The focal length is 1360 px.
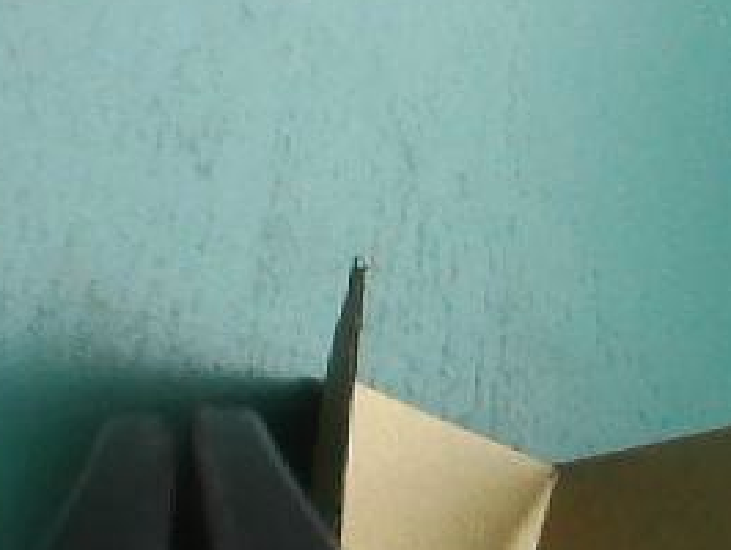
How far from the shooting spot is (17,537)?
11.84 inches

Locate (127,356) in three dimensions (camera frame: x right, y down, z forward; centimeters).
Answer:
(-5.8, 2.0, 33.2)

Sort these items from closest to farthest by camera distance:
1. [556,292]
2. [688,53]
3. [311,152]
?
1. [311,152]
2. [556,292]
3. [688,53]

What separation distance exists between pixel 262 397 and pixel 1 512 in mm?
87

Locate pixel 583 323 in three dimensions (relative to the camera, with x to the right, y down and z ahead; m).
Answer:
(0.073, 0.016, 0.485)

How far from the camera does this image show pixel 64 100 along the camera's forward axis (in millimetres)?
330

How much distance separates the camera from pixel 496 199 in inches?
18.14

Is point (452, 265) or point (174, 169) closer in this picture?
point (174, 169)

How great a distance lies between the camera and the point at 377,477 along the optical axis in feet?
1.260

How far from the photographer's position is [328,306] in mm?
390

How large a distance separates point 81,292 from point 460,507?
0.140 metres

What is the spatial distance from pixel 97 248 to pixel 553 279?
0.195 metres

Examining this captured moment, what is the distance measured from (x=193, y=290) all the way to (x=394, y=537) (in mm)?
90

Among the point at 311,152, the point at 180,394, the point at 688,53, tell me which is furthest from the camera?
the point at 688,53

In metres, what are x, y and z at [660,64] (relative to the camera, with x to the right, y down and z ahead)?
(0.116, -0.084, 0.559)

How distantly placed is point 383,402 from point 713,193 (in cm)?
23.0

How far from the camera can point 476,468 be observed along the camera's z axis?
0.417m

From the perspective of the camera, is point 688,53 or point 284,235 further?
point 688,53

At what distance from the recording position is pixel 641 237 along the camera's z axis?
52.3cm

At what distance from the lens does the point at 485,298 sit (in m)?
0.446

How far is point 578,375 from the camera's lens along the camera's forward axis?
47.6 cm

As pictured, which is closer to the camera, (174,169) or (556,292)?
(174,169)
